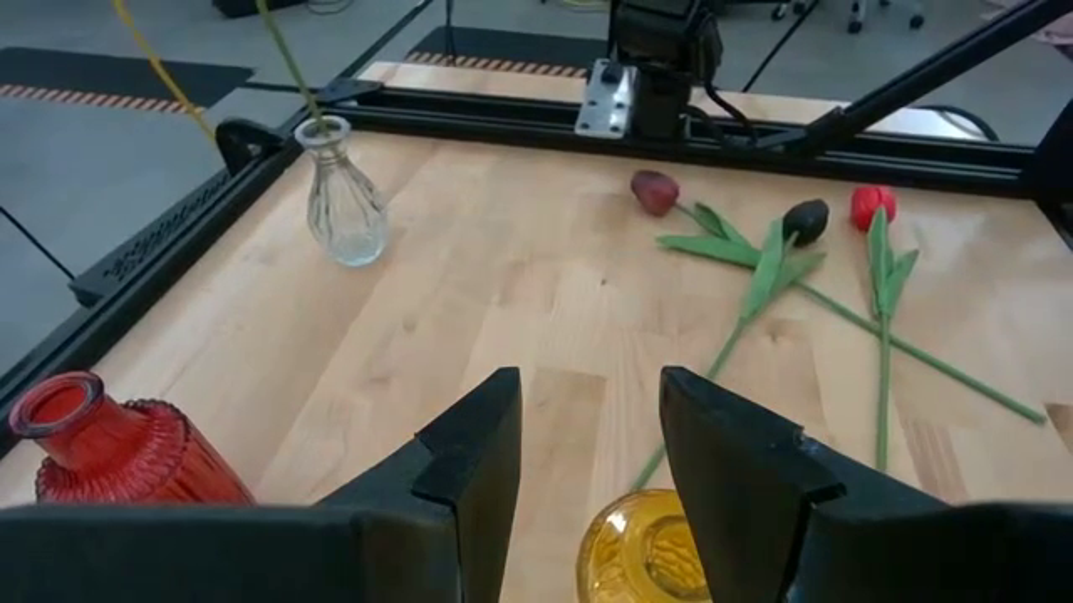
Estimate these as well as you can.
The yellow vase @ (639, 561) stays where it is. Does the red tulip @ (874, 198) need to be moved left or right to reach it? Answer: left
the move from the yellow vase @ (639, 561) to the black tulip @ (807, 216) in camera left/right, up/down, forward/back? [cm] Use signs: + is left and down and forward. Answer: -18.3, -16.3, 25.3
Is a gripper opening of 6 centimeters wide enough to fit around the black tulip @ (807, 216)? Write 1 for yes and 0 for no. Answer: 1
